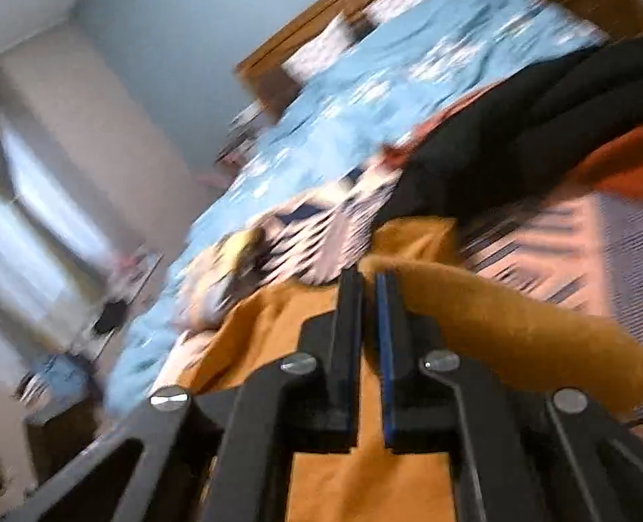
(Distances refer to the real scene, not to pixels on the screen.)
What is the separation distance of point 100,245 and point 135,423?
324.1 centimetres

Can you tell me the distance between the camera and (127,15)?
2.440 m

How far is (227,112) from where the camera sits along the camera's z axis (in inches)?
111.91

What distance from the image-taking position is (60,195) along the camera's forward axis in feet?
8.783

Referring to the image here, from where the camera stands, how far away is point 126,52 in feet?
8.796

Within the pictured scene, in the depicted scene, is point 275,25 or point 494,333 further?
point 275,25

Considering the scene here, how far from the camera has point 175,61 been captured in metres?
2.639

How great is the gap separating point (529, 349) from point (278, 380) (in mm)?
105

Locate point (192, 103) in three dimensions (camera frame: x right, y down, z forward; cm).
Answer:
(-99.6, -113.9, 286.6)

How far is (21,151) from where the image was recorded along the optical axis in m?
2.463

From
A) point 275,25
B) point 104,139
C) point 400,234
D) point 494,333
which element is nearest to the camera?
point 494,333

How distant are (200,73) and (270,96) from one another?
2.014 ft

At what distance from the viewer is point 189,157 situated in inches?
128.30

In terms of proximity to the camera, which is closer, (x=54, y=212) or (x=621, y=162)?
(x=621, y=162)

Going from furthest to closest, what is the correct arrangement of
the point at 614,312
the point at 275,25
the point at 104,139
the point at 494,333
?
the point at 104,139, the point at 275,25, the point at 614,312, the point at 494,333

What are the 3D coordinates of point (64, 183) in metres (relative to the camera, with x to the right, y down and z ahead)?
(-1.928, -0.472, 2.634)

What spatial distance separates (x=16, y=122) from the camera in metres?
2.360

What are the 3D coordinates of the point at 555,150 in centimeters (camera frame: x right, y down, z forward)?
(24.6, -10.9, 37.7)

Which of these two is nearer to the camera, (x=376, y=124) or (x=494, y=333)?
(x=494, y=333)

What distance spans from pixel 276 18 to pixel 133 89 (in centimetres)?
143.3

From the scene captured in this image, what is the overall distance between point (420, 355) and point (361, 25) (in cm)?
230.1

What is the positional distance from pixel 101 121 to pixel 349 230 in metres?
2.815

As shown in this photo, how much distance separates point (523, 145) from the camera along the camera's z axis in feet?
1.323
